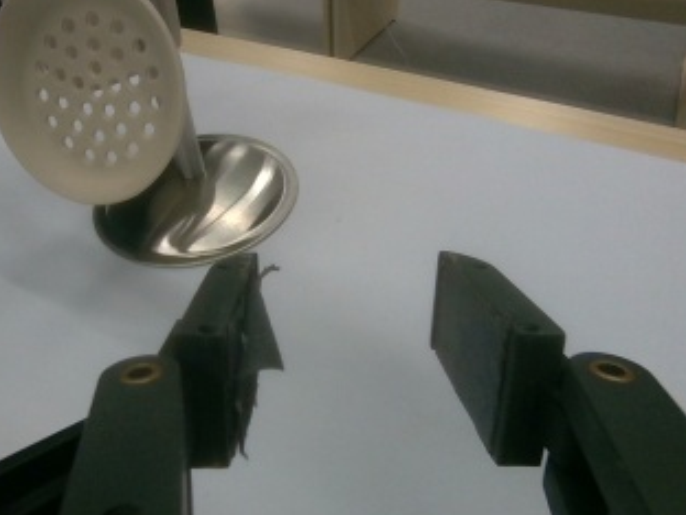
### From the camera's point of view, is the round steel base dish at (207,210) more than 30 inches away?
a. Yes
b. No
b

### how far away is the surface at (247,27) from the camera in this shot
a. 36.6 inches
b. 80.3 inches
b

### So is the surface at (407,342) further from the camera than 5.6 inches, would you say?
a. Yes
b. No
a

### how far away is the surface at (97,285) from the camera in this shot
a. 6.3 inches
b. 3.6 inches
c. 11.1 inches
c

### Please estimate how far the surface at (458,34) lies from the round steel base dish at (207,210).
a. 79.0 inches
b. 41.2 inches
a

